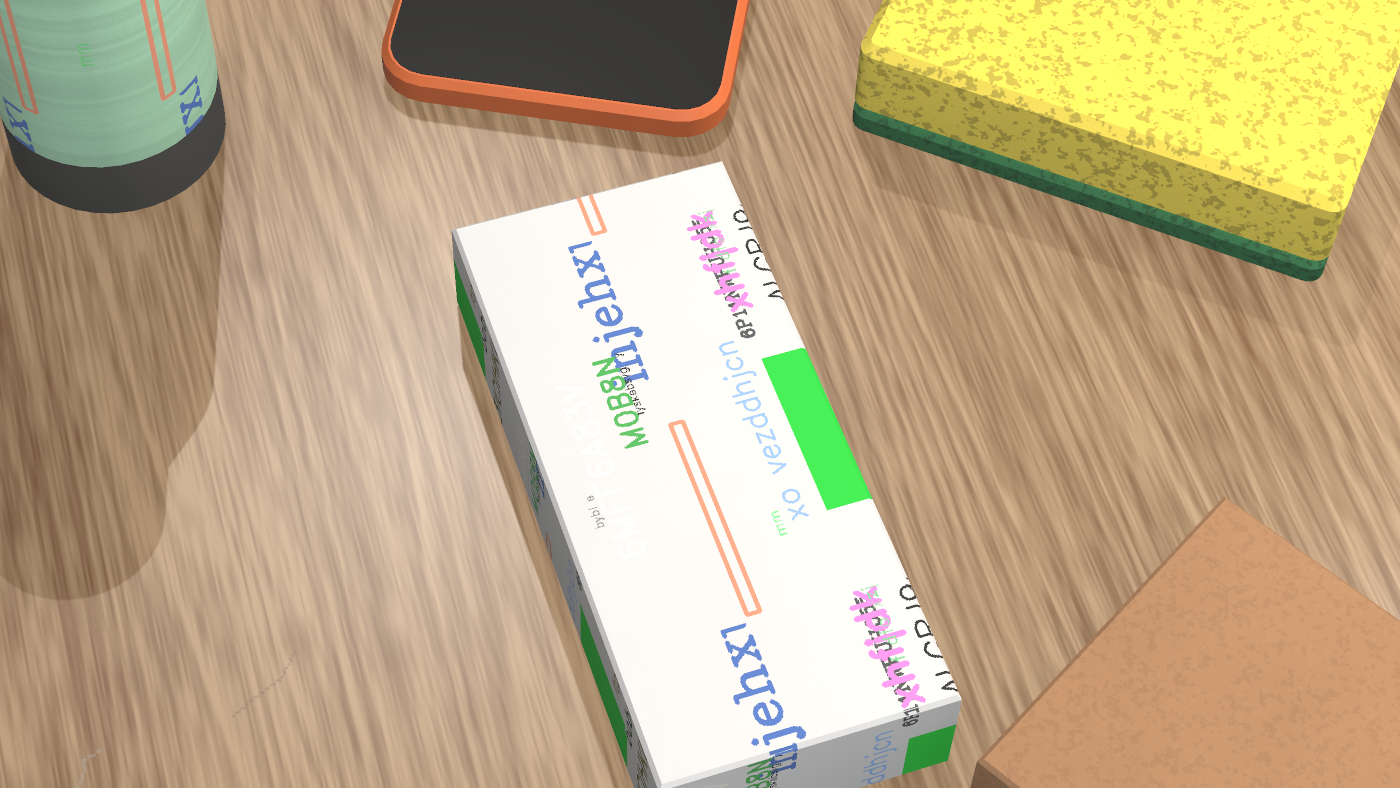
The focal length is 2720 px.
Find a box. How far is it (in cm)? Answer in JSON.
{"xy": [700, 495], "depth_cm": 48.8}
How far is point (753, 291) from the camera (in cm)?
51.4
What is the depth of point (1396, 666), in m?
0.475
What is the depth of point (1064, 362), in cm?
53.7
